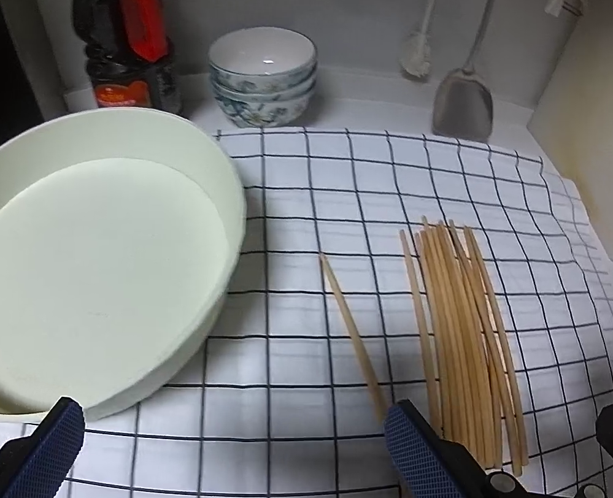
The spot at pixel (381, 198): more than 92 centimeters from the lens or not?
Nope
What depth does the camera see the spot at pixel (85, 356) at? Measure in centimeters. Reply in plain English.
Looks like 22.5 centimeters.
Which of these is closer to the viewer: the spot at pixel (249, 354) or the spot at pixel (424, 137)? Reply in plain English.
The spot at pixel (249, 354) is closer to the camera.
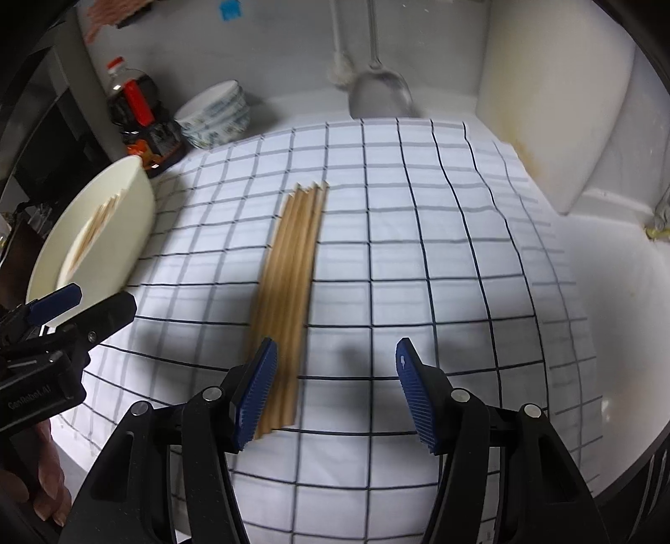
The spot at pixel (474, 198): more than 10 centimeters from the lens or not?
Yep
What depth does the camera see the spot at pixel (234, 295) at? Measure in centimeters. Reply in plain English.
Looks like 21.5 centimeters.
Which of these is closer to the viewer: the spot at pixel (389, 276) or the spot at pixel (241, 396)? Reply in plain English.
The spot at pixel (241, 396) is closer to the camera.
